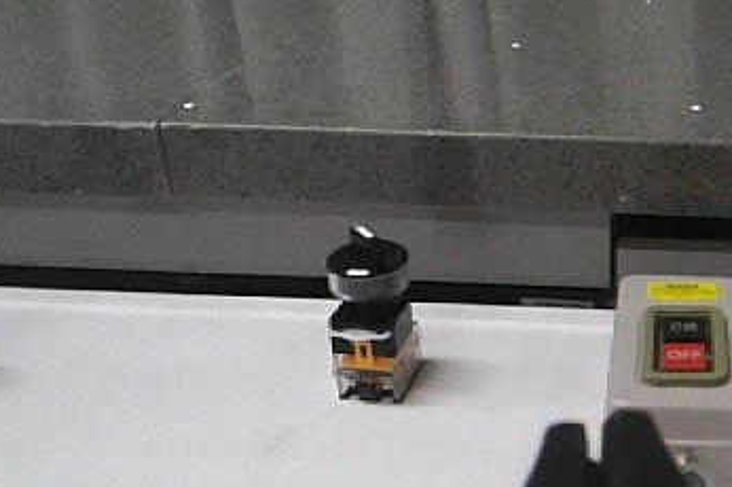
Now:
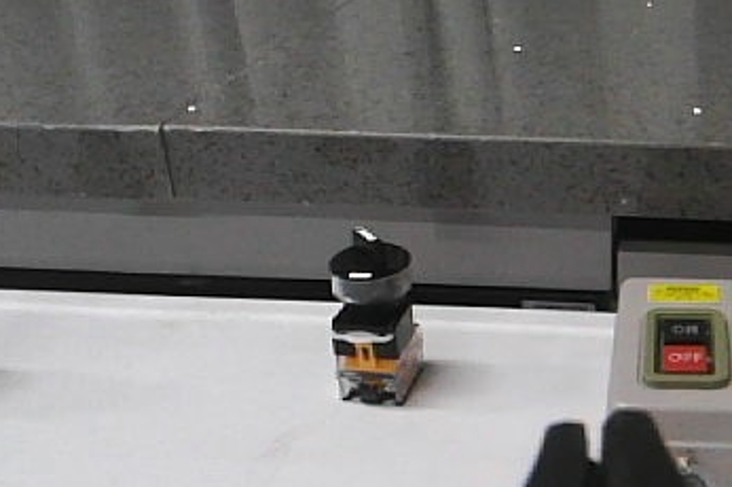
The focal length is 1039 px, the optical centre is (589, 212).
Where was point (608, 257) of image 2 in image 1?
[607, 254]
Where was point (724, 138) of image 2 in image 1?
[723, 135]
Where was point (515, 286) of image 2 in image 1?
[514, 284]
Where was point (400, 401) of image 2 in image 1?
[398, 399]
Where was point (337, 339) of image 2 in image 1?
[335, 337]
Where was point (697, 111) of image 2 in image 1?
[695, 108]
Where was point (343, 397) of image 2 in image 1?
[341, 395]
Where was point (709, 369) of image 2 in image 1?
[708, 367]
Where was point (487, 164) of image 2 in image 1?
[485, 161]
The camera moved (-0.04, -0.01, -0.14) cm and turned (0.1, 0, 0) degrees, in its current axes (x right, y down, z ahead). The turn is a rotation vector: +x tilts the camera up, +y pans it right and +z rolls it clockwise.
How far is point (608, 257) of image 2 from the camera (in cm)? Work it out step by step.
In image 1: (607, 254)
Lens distortion: small
Without the rotation = (607, 254) rotated by (-0.1, 0, 0) degrees = (607, 256)
Shift in x = 607 - 608 = -1 px, too small to triangulate
Depth by eye ≈ 53.1 cm
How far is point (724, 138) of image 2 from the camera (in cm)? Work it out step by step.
In image 1: (723, 135)
Lens distortion: small
Without the rotation = (723, 135) rotated by (-0.1, 0, 0) degrees = (723, 137)
Shift in x = 723 - 724 = -1 px, too small to triangulate
Depth by eye ≈ 49.5 cm
